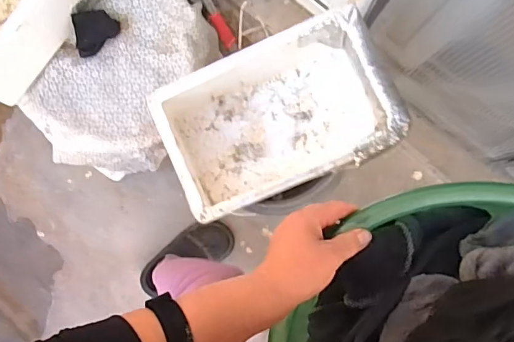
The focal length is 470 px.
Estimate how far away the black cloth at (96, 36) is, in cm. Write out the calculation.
Edge pixels: (74, 31), (121, 31)
Actual size: about 11.2 cm
Apparent size = 121 - 74 = 47 px
Depth = focal length * actual size / apparent size = 470 * 11.2 / 47 = 112.0 cm
